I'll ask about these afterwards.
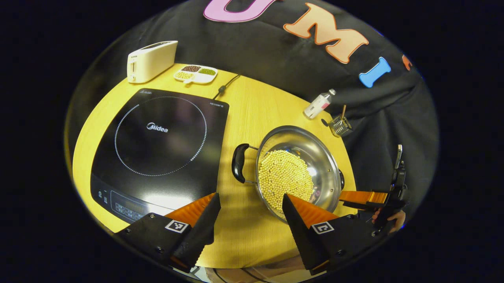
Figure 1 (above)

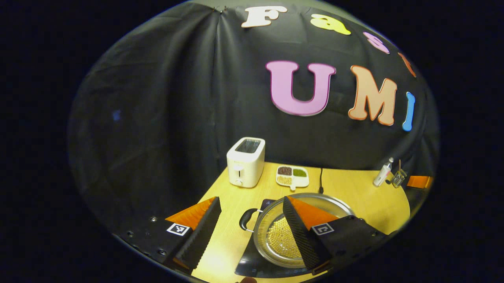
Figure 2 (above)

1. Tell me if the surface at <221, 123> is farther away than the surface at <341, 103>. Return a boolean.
true
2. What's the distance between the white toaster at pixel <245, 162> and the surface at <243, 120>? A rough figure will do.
The distance from the white toaster at pixel <245, 162> to the surface at <243, 120> is 0.28m.
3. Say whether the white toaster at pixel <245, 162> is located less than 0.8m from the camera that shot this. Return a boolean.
true
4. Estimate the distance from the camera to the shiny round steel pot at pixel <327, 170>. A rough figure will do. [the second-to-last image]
The depth of the shiny round steel pot at pixel <327, 170> is 0.31m.
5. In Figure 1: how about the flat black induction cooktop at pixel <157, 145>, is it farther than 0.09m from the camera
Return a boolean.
true
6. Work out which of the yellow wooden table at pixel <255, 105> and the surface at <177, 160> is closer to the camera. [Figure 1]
Comparing the yellow wooden table at pixel <255, 105> and the surface at <177, 160>, the smaller distance from the camera belongs to the surface at <177, 160>.
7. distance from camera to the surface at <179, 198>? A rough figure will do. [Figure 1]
The depth of the surface at <179, 198> is 0.15m.
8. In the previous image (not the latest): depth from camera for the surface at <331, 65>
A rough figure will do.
In camera coordinates, the surface at <331, 65> has a depth of 0.37m.
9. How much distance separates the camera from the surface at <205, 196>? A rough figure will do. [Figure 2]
Looking through the camera, the surface at <205, 196> is about 0.44m away.
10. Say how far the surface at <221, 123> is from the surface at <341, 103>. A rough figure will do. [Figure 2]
The surface at <221, 123> and the surface at <341, 103> are 0.62m apart.
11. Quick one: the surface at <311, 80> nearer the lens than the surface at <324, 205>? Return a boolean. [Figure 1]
false
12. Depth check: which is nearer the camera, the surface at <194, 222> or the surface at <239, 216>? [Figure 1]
Comparing the surface at <194, 222> with the surface at <239, 216>, the nearer to the camera is the surface at <194, 222>.
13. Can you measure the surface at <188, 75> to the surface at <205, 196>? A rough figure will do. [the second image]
The distance of the surface at <188, 75> from the surface at <205, 196> is about 0.61m.
